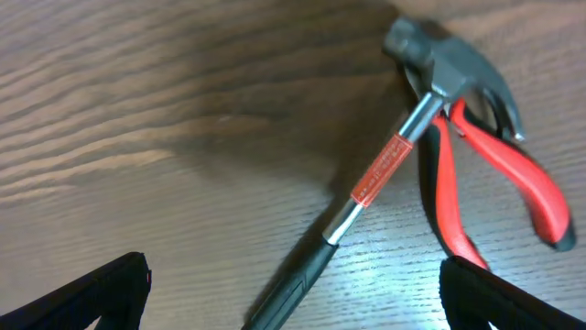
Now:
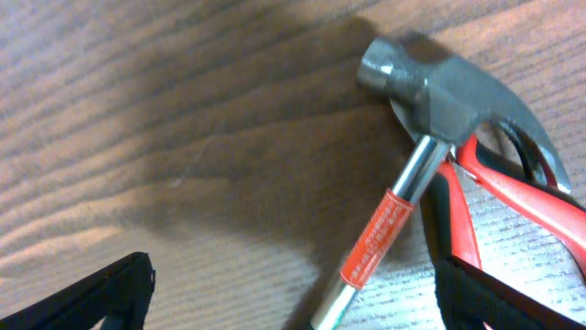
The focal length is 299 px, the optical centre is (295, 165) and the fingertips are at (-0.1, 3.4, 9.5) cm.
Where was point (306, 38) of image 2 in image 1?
[345, 14]
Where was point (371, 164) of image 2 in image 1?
[383, 117]
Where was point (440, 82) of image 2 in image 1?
[443, 53]
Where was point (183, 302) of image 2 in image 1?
[217, 218]
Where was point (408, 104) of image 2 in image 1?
[418, 70]
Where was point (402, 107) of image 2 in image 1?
[413, 73]
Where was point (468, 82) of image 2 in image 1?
[463, 56]
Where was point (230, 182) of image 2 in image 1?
[270, 122]
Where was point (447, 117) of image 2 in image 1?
[445, 80]
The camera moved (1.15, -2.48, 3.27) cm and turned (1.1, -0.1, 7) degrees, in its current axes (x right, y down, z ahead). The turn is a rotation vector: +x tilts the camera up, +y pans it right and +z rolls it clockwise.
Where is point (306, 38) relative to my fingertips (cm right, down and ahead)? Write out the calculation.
Match in image 1: (345, 14)
Lens distortion: small
With the camera's turn undone = (345, 14) rotated by (-1.1, 0.1, -7) degrees = (327, 16)
Parallax in y = 16 − 38 = -22 px
Pixels from centre = 16 − 165 = -149 px
Depth = (focal length × move down − pixels from centre × move ahead) / parallax = (299 × (-2.48) − (-149) × 3.27) / (-22) = (-741.52 − (-487.23)) / (-22) = -254.29 / (-22) = 11.6 cm
Right of the camera = (x − centre x) × depth / focal length = (306 − 295) × 11.6 / 299 = 0.4 cm
Down from the camera = (y − centre y) × depth / focal length = (38 − 165) × 11.6 / 299 = -4.9 cm
Offset = (right, down, depth) − fingertips = (0.4, -4.9, 11.6) − (-0.1, 3.4, 9.5) = (0.5, -8.3, 2.1) cm
Between the fingers? no
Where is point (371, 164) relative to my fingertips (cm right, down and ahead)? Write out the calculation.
Match in image 1: (383, 117)
Lens distortion: small
With the camera's turn undone = (383, 117) rotated by (-1.1, 0.1, -7) degrees = (377, 112)
Parallax in y = 112 − 164 = -52 px
Pixels from centre = 112 − 165 = -53 px
Depth = (focal length × move down − pixels from centre × move ahead) / parallax = (299 × (-2.48) − (-53) × 3.27) / (-52) = (-741.52 − (-173.31)) / (-52) = -568.21 / (-52) = 10.9 cm
Right of the camera = (x − centre x) × depth / focal length = (371 − 295) × 10.9 / 299 = 2.8 cm
Down from the camera = (y − centre y) × depth / focal length = (164 − 165) × 10.9 / 299 = 0.0 cm
Offset = (right, down, depth) − fingertips = (2.8, 0.0, 10.9) − (-0.1, 3.4, 9.5) = (2.9, -3.4, 1.4) cm
Between the fingers? no
